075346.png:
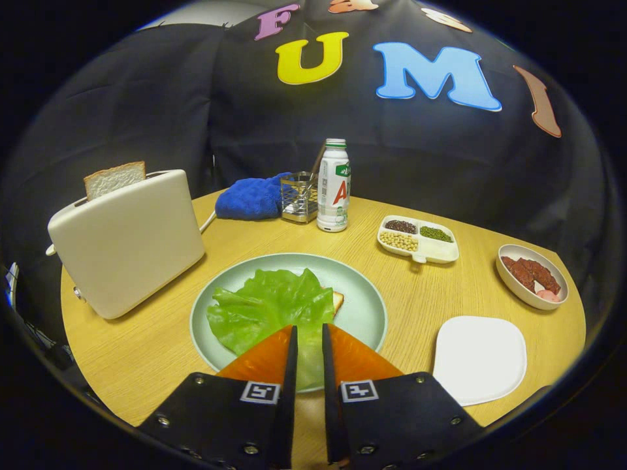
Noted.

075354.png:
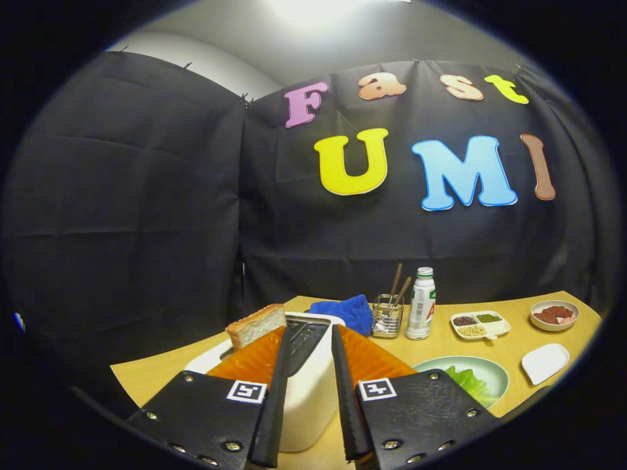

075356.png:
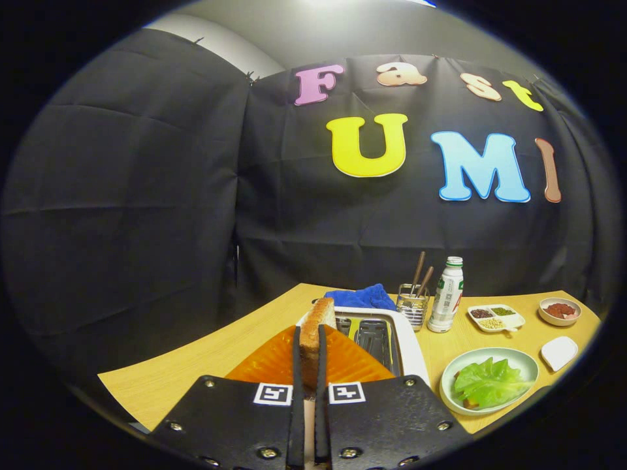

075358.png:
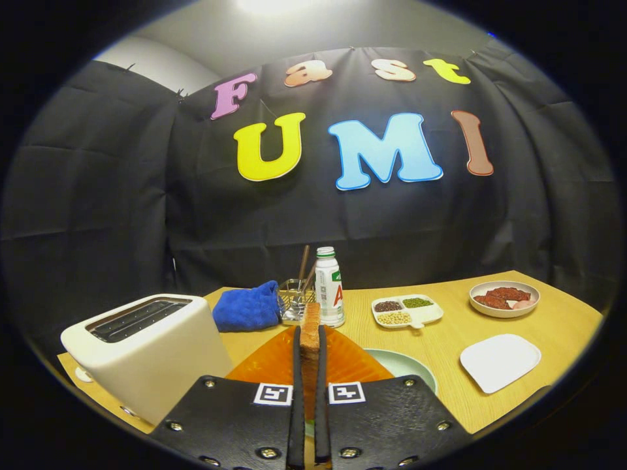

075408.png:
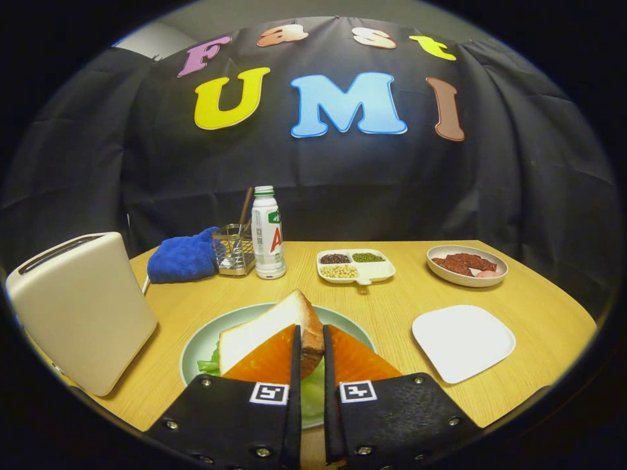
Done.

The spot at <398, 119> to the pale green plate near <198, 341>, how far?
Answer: approximately 779mm
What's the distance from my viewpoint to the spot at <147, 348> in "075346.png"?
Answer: approximately 145mm
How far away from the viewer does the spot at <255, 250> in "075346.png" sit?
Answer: approximately 359mm
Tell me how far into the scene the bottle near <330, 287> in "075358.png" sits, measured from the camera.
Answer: approximately 436mm
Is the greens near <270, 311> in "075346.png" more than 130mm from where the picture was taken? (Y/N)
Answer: Y
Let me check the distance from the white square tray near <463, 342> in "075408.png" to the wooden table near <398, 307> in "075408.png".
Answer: approximately 134mm
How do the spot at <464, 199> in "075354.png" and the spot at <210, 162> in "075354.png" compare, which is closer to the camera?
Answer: the spot at <464, 199> in "075354.png"
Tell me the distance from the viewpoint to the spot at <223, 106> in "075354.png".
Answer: approximately 931mm
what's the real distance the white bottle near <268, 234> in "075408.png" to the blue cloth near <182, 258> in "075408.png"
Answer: approximately 197mm
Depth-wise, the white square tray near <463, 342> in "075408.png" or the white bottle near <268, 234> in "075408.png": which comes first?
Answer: the white square tray
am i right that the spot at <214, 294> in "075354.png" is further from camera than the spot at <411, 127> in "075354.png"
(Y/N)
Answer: Y
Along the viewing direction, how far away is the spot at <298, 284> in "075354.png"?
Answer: approximately 906mm
